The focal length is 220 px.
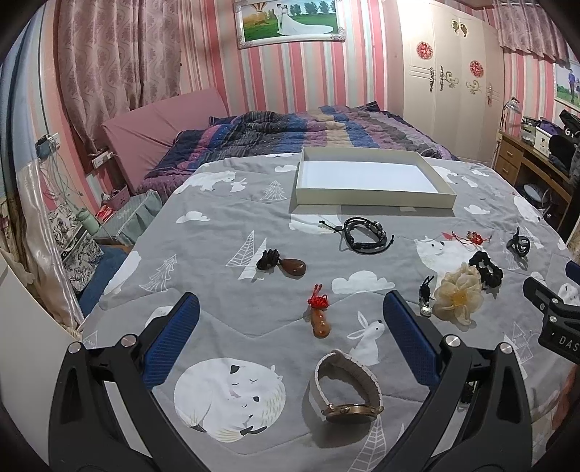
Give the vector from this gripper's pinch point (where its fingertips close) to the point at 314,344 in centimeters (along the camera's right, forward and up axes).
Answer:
(2.7, 8.4, -8.5)

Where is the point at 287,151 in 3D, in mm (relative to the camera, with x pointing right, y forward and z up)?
(-12, 1290, 481)

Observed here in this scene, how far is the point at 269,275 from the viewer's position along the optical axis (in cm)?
29.5

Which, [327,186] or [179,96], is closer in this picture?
[327,186]

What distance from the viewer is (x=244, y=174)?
553mm

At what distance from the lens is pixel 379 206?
0.401 meters

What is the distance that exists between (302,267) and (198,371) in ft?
0.607

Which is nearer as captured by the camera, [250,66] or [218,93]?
[250,66]

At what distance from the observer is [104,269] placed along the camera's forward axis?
0.684 metres

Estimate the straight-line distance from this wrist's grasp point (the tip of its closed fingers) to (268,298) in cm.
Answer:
14.6

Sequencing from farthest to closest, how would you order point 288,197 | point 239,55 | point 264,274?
point 239,55 > point 288,197 > point 264,274

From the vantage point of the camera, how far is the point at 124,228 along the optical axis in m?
0.996

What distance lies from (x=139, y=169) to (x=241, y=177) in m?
1.263

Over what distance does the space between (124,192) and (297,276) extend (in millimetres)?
1470

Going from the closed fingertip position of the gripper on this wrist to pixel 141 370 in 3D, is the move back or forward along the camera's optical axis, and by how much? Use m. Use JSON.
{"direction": "back", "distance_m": 0.075}

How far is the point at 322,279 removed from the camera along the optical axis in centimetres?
28.3

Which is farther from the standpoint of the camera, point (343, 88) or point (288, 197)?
point (343, 88)

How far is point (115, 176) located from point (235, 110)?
2.091 metres

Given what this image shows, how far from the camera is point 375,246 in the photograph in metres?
0.315

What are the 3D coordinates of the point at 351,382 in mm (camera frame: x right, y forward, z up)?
(60, 175, -146)

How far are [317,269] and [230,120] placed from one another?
87.33 inches

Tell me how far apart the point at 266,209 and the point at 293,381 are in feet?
0.992

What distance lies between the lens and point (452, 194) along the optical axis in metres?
0.357

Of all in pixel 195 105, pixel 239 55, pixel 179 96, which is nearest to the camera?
pixel 179 96

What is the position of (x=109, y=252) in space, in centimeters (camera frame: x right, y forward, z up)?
(-81.3, 77.3, -9.5)

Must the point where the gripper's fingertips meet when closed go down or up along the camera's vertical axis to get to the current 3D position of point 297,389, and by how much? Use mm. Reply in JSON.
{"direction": "down", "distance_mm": 117}

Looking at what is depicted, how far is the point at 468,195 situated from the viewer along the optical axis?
0.415m
